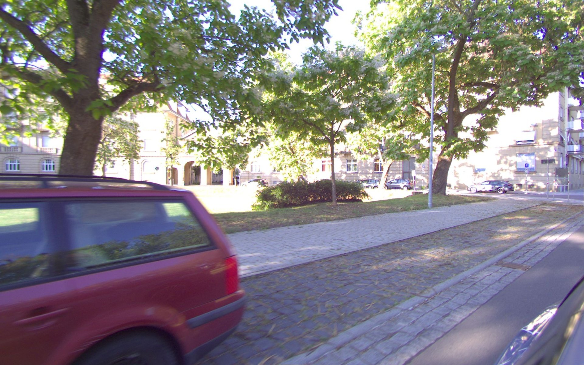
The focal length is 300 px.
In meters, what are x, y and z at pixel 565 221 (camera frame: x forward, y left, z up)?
(10.71, -9.86, -1.44)

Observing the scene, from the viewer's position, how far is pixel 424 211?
12132mm

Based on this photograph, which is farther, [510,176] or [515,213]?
[510,176]

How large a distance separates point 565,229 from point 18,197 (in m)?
12.5

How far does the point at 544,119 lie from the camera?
35.2m

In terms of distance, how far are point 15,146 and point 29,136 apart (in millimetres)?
493

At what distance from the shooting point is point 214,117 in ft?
29.6

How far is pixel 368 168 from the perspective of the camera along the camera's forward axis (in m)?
48.8

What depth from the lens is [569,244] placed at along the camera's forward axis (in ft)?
22.9

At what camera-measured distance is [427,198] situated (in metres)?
15.9

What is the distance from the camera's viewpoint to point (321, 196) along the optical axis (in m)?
13.9

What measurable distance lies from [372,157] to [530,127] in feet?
65.4

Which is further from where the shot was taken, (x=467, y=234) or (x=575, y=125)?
(x=575, y=125)

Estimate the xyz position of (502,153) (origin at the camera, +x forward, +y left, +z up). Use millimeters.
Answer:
(38080, -27107, 3141)

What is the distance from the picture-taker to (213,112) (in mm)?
9381

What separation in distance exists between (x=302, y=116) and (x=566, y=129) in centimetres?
4181

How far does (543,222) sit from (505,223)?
1.64 meters

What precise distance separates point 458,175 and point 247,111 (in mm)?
41554

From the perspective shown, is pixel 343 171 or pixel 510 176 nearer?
pixel 510 176

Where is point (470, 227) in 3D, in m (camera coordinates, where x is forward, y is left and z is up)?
(9.19, -5.55, -1.41)

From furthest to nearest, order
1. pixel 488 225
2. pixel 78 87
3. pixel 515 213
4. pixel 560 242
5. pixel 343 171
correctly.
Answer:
pixel 343 171, pixel 515 213, pixel 488 225, pixel 560 242, pixel 78 87

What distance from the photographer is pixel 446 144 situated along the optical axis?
1856 centimetres

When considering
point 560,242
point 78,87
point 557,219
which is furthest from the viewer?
point 557,219
